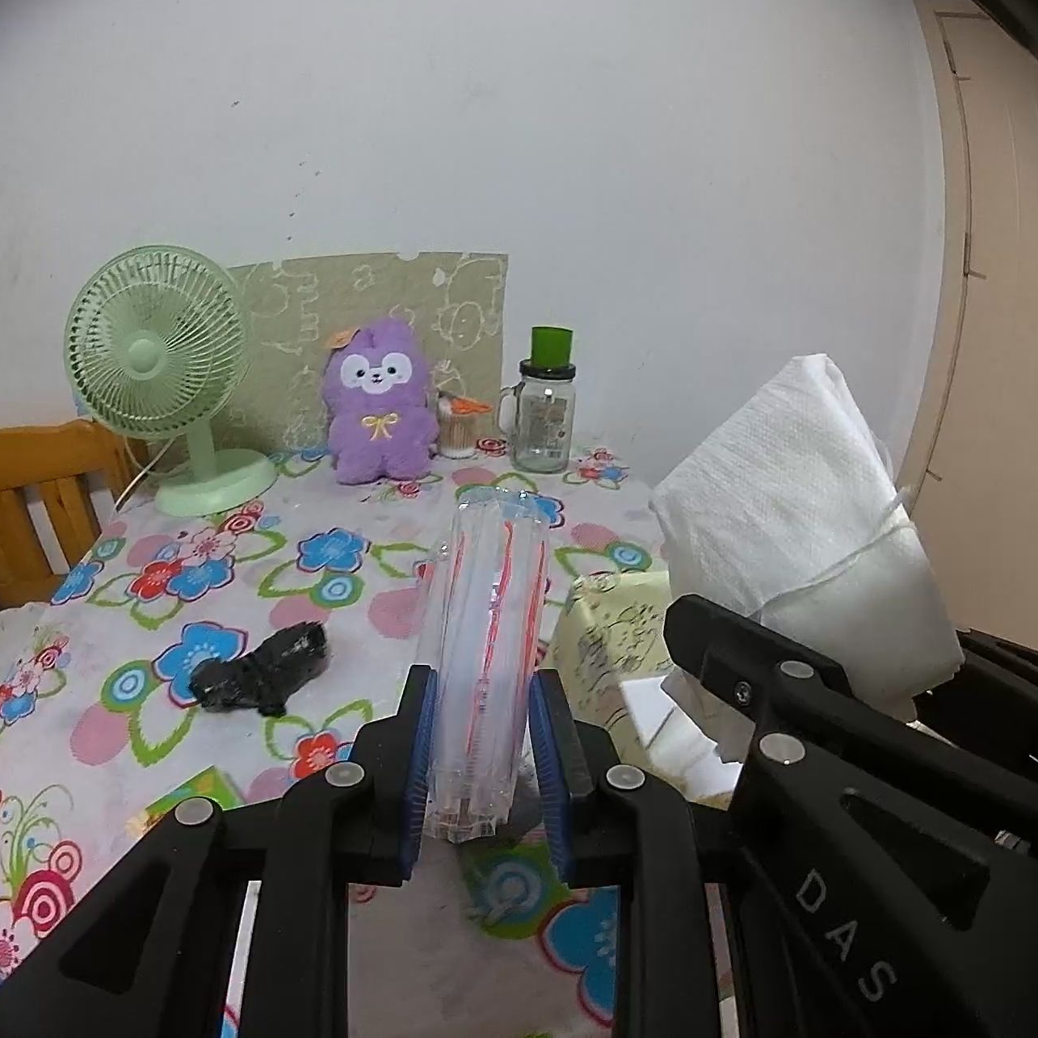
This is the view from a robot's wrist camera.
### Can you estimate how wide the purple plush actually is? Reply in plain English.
Around 0.126 m, I'd say.

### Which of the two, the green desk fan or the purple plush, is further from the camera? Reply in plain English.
The purple plush is farther.

